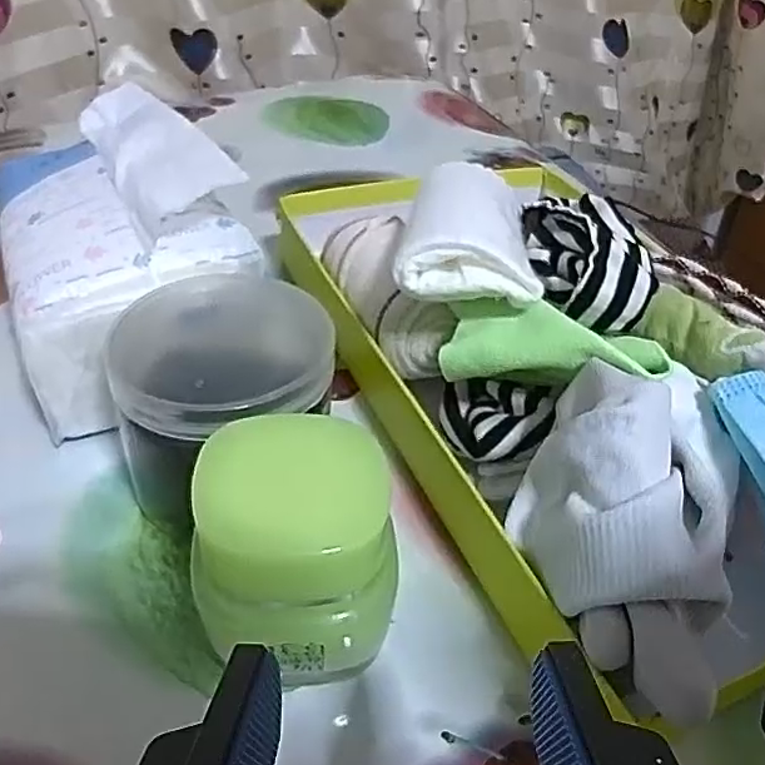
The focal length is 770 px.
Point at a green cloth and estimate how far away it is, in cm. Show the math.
Position in the image: (515, 348)
Opposite edges: (449, 340), (651, 343)
Apparent span = √((651 - 449)² + (343 - 340)²) = 202 px
Actual span ≈ 6.3 cm
Depth = focal length × actual span / apparent span = 770 × 6.3 / 202 = 24.0 cm
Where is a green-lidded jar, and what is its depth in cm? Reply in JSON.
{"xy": [291, 541], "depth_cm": 17.1}
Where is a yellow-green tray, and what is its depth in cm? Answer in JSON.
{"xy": [453, 477], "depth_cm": 23.0}
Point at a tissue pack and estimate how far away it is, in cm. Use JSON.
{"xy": [104, 239], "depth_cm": 23.9}
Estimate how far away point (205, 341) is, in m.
0.219
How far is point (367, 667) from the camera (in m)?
0.216
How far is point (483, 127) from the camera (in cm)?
50.9
